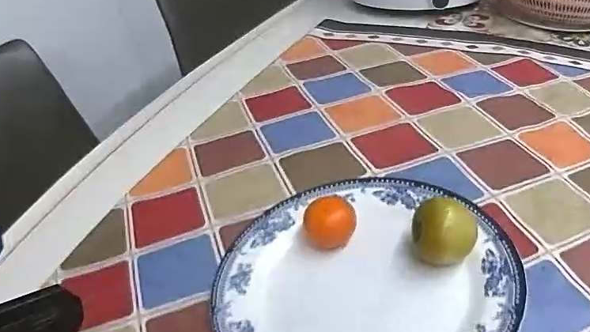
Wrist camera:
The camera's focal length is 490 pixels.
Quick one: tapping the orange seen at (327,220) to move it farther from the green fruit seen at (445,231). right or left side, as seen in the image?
Right.
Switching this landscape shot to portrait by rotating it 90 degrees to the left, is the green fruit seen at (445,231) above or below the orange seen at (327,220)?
Above.
